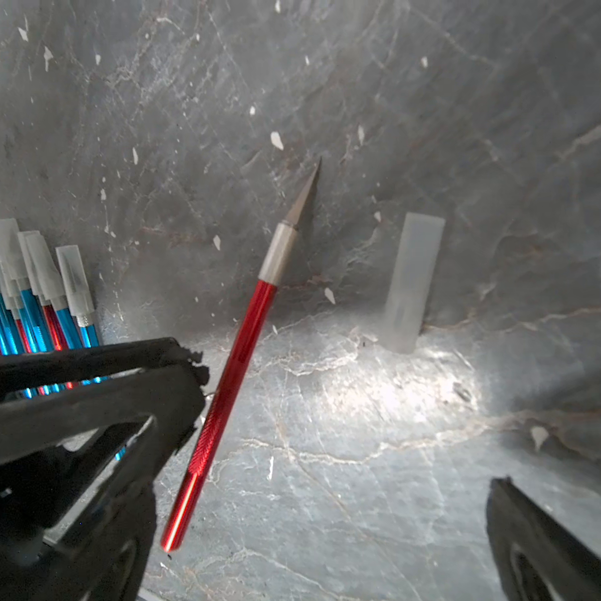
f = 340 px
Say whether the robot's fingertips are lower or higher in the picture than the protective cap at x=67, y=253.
Lower.

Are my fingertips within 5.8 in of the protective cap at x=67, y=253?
No.

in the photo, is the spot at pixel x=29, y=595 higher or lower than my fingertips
Lower.

